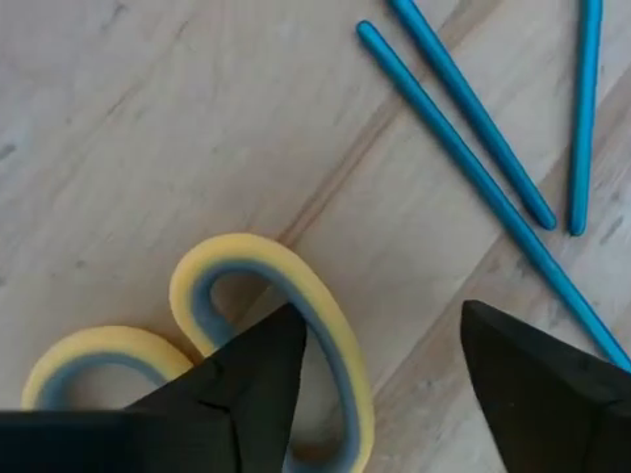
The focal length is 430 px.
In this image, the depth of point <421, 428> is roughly 11.8 centimetres.
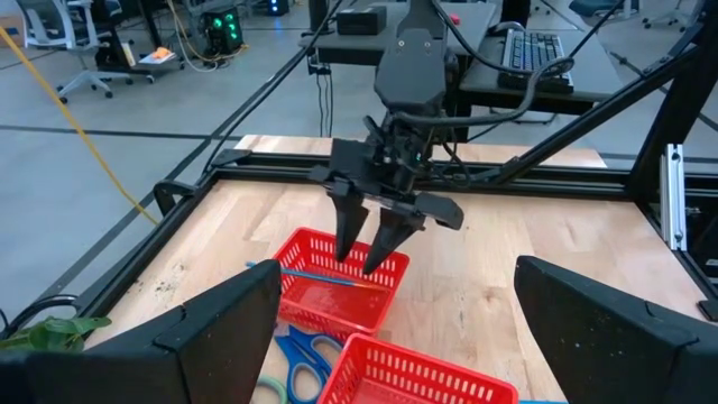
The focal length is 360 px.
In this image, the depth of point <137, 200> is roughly 210.4 centimetres.
